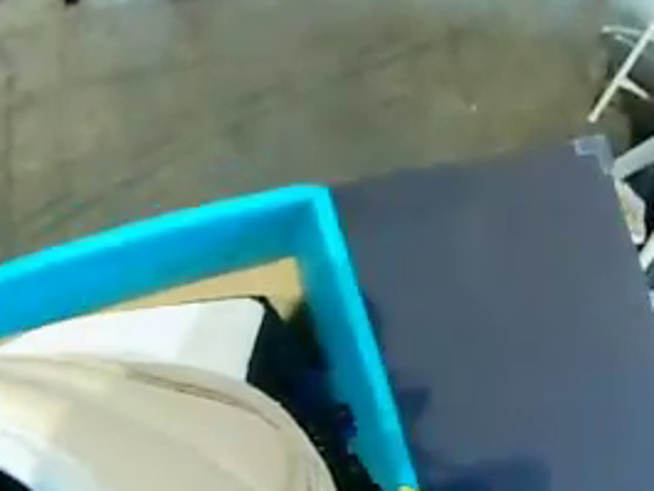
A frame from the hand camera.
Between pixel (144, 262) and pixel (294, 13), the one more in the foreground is pixel (144, 262).
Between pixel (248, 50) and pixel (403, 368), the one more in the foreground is pixel (403, 368).
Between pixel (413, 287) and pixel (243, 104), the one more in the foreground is pixel (413, 287).
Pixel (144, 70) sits 1.25 meters from the camera.
